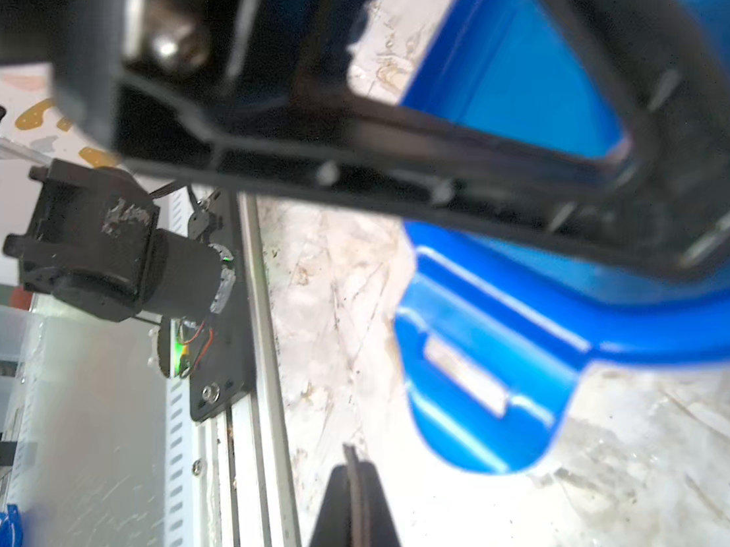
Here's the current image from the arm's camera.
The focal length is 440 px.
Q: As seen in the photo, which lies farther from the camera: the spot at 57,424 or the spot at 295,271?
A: the spot at 57,424
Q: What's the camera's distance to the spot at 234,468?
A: 32.6 centimeters
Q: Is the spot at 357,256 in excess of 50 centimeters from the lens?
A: no
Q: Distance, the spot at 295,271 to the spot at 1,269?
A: 18.2 centimeters
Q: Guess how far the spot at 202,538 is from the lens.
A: 32.1 centimeters
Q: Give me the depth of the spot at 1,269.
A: 26.1 centimeters
